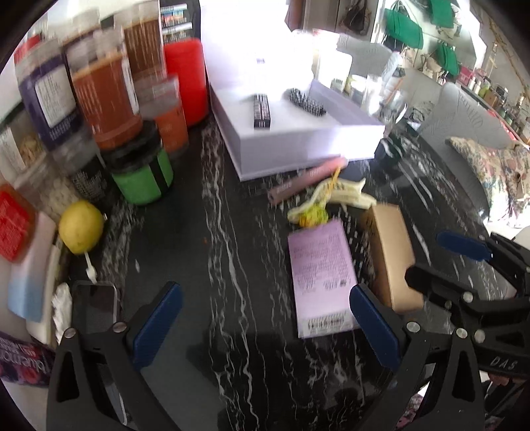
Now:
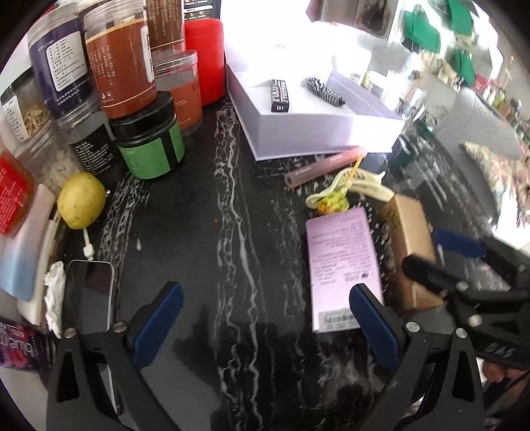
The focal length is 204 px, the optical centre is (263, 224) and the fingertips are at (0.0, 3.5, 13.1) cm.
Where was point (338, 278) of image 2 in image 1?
[318, 287]
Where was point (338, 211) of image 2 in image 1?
[317, 224]
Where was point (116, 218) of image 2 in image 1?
[115, 242]
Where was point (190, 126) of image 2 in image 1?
[177, 149]
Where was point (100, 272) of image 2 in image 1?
[103, 292]
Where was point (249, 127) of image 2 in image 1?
[233, 147]
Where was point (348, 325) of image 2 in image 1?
[330, 330]
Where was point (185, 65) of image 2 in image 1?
[168, 92]
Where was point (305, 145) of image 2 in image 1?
[287, 160]
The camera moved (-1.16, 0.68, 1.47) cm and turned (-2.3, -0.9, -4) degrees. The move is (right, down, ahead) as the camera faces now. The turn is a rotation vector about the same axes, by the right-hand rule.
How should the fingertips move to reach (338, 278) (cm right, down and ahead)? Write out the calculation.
Match in image 1: (318, 287)
Lens distortion: too large to triangulate
Estimated depth ≈ 13.1 cm
Right of the camera ≈ 5.2 cm
Down from the camera ≈ 3.7 cm
From the fingertips = (right, down, depth) − fingertips = (5.2, 3.7, 13.1) − (0.0, 3.5, 13.1) = (5.2, 0.2, 0.0) cm
Between the fingers? no
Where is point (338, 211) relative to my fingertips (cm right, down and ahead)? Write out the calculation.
Match in image 1: (317, 224)
Lens distortion: too large to triangulate
Estimated depth ≈ 16.2 cm
Right of the camera ≈ 6.2 cm
Down from the camera ≈ -1.1 cm
From the fingertips = (right, down, depth) − fingertips = (6.2, -1.1, 16.2) − (0.0, 3.5, 13.1) = (6.2, -4.6, 3.1) cm
Between the fingers? no
